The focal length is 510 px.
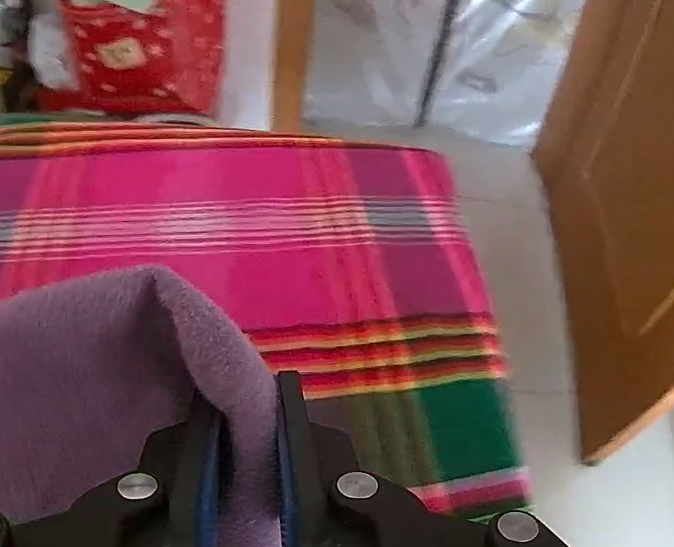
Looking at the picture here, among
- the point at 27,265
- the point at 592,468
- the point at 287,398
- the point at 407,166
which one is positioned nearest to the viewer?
the point at 287,398

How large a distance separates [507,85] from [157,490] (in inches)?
65.08

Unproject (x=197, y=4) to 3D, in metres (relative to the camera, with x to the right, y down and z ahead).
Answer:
(-0.234, -0.481, 0.804)

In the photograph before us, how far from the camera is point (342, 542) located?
0.241ft

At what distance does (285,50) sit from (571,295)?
90.3cm

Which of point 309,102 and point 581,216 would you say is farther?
point 309,102

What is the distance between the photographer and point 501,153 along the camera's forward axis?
1.615 m

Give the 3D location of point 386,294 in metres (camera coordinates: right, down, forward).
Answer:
(0.021, 0.009, 0.222)

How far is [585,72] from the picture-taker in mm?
1254

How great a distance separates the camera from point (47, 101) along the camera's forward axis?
37.10 inches

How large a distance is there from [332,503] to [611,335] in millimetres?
1060

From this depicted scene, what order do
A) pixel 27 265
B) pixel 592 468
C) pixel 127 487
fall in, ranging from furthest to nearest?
1. pixel 592 468
2. pixel 27 265
3. pixel 127 487

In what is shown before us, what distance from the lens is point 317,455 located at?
94 millimetres

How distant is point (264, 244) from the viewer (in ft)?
0.751

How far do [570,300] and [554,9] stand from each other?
33.06 inches

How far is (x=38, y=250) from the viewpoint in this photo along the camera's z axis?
0.203 meters

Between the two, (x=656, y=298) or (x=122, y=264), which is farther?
(x=656, y=298)

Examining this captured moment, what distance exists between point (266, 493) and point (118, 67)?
927 millimetres

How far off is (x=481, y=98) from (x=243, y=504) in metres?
1.628

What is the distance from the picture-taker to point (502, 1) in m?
1.282

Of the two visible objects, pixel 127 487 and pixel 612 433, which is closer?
pixel 127 487

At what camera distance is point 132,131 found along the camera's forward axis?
0.879 ft

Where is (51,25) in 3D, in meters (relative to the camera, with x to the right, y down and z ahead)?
(-0.613, -0.552, 0.911)
